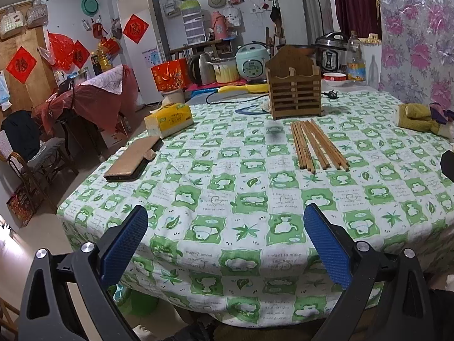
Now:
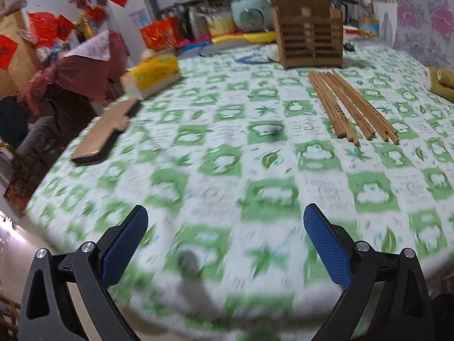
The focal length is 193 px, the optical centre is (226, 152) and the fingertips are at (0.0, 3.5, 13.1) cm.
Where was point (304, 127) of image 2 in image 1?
[278, 163]
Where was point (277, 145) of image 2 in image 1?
[258, 174]
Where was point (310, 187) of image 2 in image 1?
[275, 197]
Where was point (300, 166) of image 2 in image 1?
[270, 186]
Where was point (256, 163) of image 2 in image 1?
[244, 184]
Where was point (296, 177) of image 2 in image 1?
[267, 192]
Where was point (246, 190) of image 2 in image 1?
[235, 198]
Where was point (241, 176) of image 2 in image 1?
[233, 191]
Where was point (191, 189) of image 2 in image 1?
[203, 197]
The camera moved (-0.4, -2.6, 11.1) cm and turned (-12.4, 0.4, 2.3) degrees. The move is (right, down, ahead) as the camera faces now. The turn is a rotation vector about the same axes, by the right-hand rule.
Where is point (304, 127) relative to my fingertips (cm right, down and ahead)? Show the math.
Same point in image 1: (278, 163)
Lens distortion: too large to triangulate
Depth by eye ≈ 21.0 cm
Right of the camera ≈ 9.0 cm
Down from the camera ≈ -2.9 cm
From the fingertips = (right, down, depth) - fingertips = (9.0, -2.9, 21.0) - (0.0, 3.5, 13.1) = (9.0, -6.4, 7.9) cm
Is that point where the fingertips would close? no
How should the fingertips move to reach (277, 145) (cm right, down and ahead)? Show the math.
Same point in image 1: (258, 174)
Lens distortion: too large to triangulate
Depth by eye ≈ 19.5 cm
Right of the camera = (x - centre x) × depth / focal length = (277 - 226) × 19.5 / 193 = 5.2 cm
Down from the camera = (y - centre y) × depth / focal length = (145 - 152) × 19.5 / 193 = -0.7 cm
From the fingertips = (right, down, depth) - fingertips = (5.2, -0.7, 19.5) - (0.0, 3.5, 13.1) = (5.2, -4.2, 6.4) cm
Is that point where the fingertips would close? no
